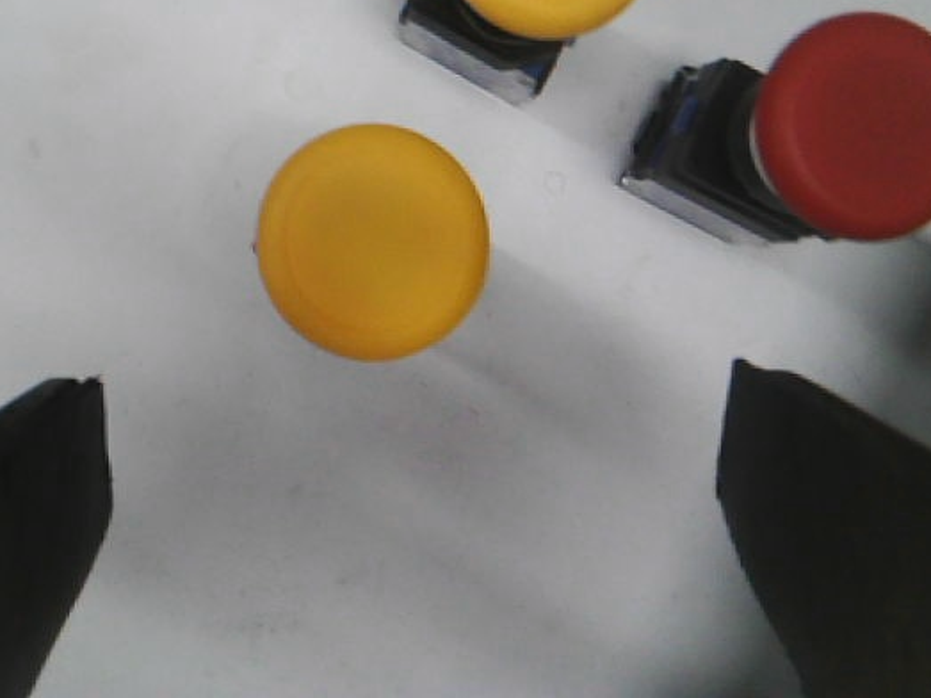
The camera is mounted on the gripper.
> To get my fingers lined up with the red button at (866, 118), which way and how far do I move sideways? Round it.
Around 3 inches right.
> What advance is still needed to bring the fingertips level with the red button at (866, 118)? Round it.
It's 2 inches.
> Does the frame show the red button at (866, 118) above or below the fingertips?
In the frame, the red button at (866, 118) is above the fingertips.
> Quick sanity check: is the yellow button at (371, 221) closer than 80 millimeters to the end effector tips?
Yep.
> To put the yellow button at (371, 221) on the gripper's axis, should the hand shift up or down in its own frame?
It's up.
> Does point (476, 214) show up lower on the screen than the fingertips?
Nope.
